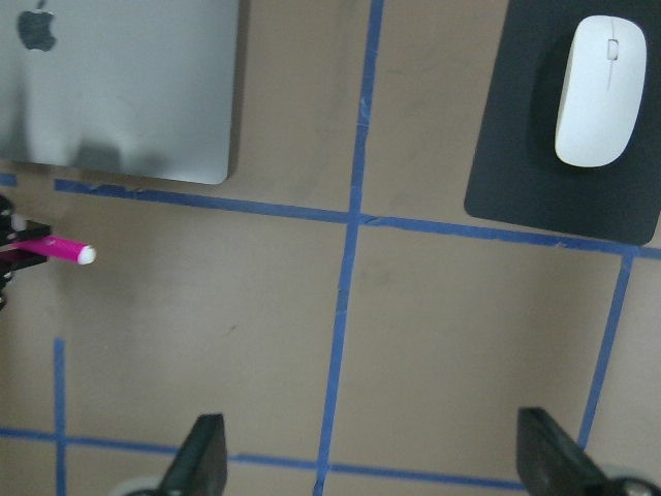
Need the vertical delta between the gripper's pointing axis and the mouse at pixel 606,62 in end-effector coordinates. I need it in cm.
17 centimeters up relative to the gripper axis.
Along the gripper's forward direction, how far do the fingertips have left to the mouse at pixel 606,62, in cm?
Around 22 centimeters to go.
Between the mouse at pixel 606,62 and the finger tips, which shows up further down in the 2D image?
The finger tips are further down in the 2D image.
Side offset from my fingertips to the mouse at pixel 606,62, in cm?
My estimate is 19 centimeters to the right.
